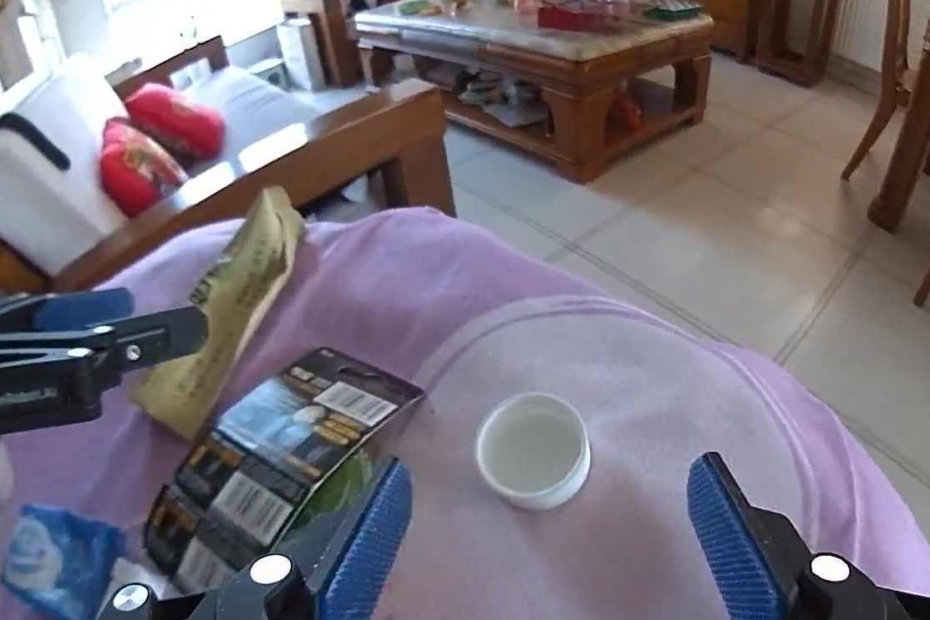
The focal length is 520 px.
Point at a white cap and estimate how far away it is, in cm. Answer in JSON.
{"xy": [533, 448], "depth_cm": 17.4}
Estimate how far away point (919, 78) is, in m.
1.095
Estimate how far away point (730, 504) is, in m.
0.092
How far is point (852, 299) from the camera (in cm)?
123.2
